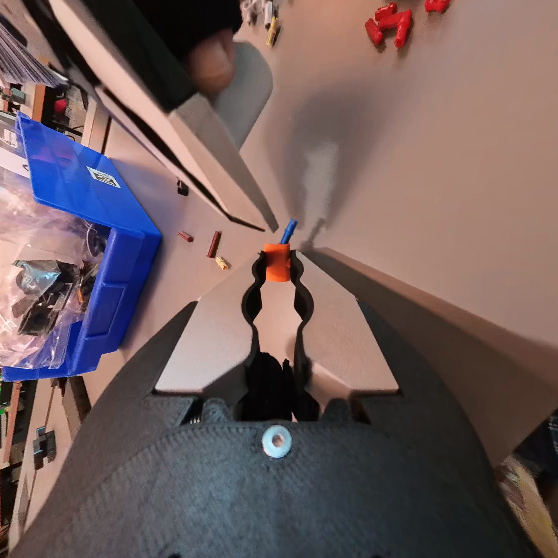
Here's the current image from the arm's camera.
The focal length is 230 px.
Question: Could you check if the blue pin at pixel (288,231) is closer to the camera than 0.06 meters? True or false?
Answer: False.

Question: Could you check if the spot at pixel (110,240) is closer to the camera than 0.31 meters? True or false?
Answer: True.

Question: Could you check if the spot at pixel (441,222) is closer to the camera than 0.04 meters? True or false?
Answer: False.

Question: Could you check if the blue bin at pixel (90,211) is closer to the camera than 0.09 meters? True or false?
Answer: False.

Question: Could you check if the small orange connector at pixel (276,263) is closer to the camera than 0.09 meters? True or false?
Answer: False.

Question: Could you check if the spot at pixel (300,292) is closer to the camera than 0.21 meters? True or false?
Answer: True.

